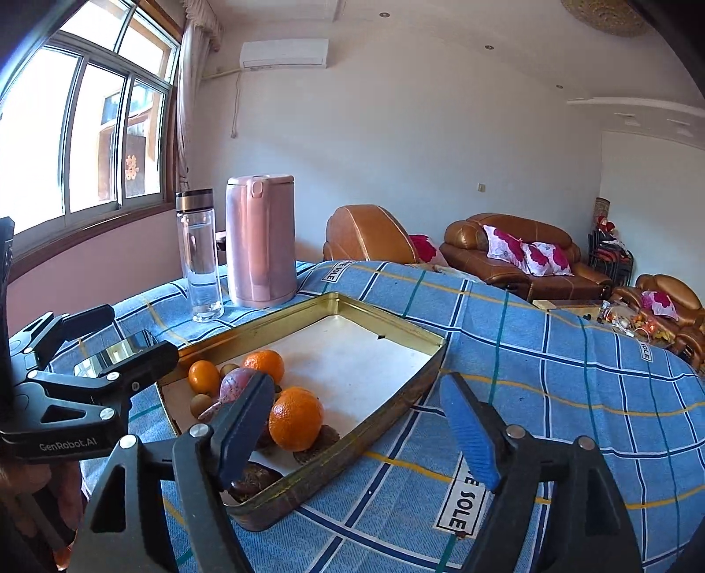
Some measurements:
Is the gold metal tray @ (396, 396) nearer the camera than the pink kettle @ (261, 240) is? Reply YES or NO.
YES
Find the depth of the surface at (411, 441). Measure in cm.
23.3 cm
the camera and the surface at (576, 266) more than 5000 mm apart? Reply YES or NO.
NO
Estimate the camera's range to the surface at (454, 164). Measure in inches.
94.2 in
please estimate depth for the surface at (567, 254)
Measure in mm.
2538 mm
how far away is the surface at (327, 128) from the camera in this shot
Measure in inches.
82.1 in
